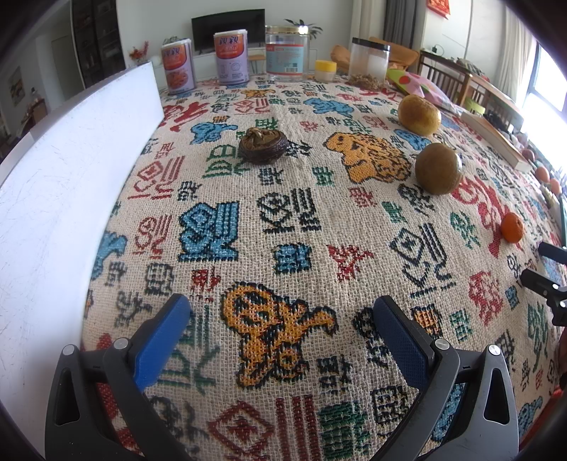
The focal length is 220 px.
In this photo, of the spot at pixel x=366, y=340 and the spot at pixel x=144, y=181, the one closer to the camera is the spot at pixel x=366, y=340.
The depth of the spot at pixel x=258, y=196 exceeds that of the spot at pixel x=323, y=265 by 3.6 centimetres.
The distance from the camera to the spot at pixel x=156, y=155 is 20.3 centimetres.
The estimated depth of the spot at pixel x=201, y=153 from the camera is 20.0 centimetres.
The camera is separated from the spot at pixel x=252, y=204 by 15.5 centimetres.
